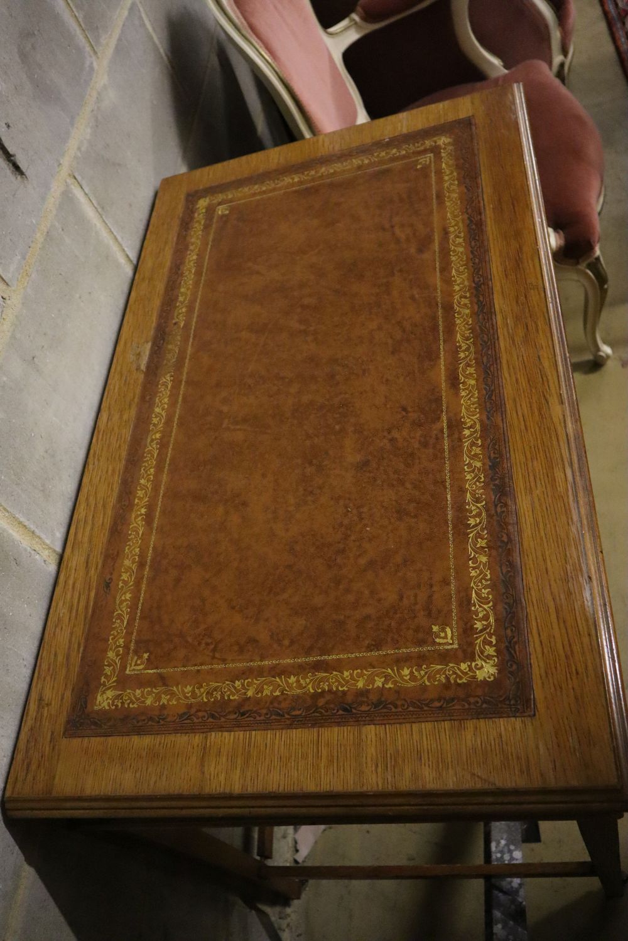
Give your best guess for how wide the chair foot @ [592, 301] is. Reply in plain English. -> The physical width of the chair foot @ [592, 301] comes out to 5.0 cm.
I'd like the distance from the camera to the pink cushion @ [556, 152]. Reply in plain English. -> In this image, the depth of the pink cushion @ [556, 152] is roughly 250.1 cm.
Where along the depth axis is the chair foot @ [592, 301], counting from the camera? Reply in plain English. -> The distance from the camera to the chair foot @ [592, 301] is 268.0 cm.
